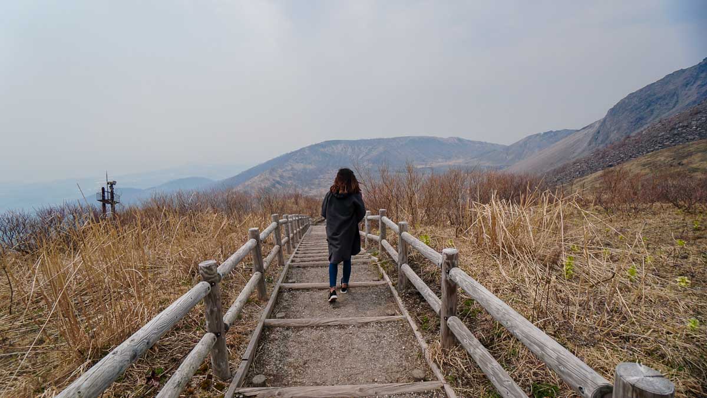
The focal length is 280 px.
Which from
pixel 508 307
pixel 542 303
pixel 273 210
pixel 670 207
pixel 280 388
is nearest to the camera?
pixel 508 307

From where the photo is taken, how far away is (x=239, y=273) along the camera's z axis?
15.3 ft

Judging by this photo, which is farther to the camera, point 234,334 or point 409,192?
point 409,192

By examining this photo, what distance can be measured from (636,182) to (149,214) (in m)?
14.6

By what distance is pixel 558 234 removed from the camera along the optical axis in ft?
13.4

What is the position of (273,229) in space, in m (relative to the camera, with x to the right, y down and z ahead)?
(-1.49, 0.57, 5.23)

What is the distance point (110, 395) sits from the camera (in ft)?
6.68

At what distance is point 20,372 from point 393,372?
9.95ft

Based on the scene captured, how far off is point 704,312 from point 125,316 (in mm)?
5485

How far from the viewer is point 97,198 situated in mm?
10500

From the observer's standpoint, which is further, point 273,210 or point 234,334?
point 273,210

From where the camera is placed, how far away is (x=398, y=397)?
88.3 inches

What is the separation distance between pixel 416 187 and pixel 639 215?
16.8 ft

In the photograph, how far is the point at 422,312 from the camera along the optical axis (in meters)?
3.50

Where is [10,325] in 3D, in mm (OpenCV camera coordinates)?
(-3436, 1268, 2812)

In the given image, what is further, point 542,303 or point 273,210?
point 273,210

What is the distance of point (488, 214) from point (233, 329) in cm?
369

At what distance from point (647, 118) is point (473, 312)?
4341 inches

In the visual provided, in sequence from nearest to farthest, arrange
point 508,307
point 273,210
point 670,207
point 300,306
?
point 508,307 → point 300,306 → point 670,207 → point 273,210

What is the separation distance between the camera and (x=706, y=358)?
2.06 meters

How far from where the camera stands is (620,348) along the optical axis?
2.23 meters

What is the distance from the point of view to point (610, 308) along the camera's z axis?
268 cm

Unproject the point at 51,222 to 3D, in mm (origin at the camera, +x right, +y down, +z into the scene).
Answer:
(-5966, 466, 5551)
